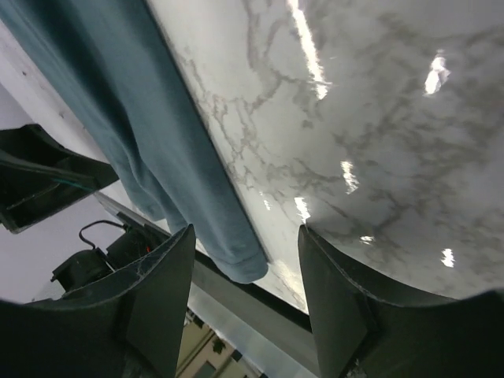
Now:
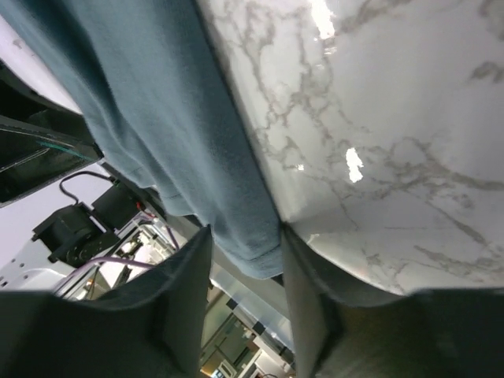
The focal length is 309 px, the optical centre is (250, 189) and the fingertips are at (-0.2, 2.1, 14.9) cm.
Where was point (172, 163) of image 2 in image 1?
[176, 192]
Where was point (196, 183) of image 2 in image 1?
[193, 205]
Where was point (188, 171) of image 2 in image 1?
[187, 197]
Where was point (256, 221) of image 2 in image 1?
[236, 230]
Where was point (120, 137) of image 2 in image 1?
[140, 177]
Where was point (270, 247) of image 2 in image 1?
[250, 254]
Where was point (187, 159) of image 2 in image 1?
[187, 188]
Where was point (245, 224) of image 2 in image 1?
[227, 232]
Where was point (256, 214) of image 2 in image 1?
[235, 224]
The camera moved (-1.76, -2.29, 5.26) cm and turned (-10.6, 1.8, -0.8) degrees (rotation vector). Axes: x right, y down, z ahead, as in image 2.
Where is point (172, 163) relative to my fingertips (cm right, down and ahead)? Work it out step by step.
Same point in image 1: (176, 192)
Lens distortion: small
With the camera's turn undone = (176, 192) rotated by (10.6, -1.8, 0.8) degrees = (165, 133)
Parallax in y = 133 - 163 = -30 px
Pixels from centre = 133 - 189 = -56 px
Depth = (focal length * move down - pixels from centre * move ahead) / parallax = (309 * (-2.29) - (-56) * 5.26) / (-30) = (-707.61 - (-294.56)) / (-30) = -413.05 / (-30) = 13.8 cm
Right of the camera = (x - centre x) * depth / focal length = (172 - 250) * 13.8 / 309 = -3.5 cm
Down from the camera = (y - centre y) * depth / focal length = (163 - 189) * 13.8 / 309 = -1.2 cm
From the fingertips = (right, down, depth) - fingertips = (-3.5, -1.2, 13.8) - (-0.2, 2.1, 14.9) = (-3.3, -3.3, -1.1) cm
Is that point where the fingertips would close? no
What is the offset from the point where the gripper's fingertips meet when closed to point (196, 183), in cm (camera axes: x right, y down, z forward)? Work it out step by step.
Same point in image 1: (193, 205)
Lens distortion: small
With the camera's turn undone = (193, 205) rotated by (10.6, -1.8, 0.8) degrees = (183, 147)
Parallax in y = 147 - 183 = -36 px
Pixels from centre = 147 - 189 = -42 px
Depth = (focal length * move down - pixels from centre * move ahead) / parallax = (309 * (-2.29) - (-42) * 5.26) / (-36) = (-707.61 - (-220.92)) / (-36) = -486.69 / (-36) = 13.5 cm
Right of the camera = (x - centre x) * depth / focal length = (196 - 250) * 13.5 / 309 = -2.4 cm
Down from the camera = (y - centre y) * depth / focal length = (183 - 189) * 13.5 / 309 = -0.3 cm
From the fingertips = (right, down, depth) - fingertips = (-2.4, -0.3, 13.5) - (-0.2, 2.1, 14.9) = (-2.2, -2.4, -1.4) cm
Is that point where the fingertips would close? no
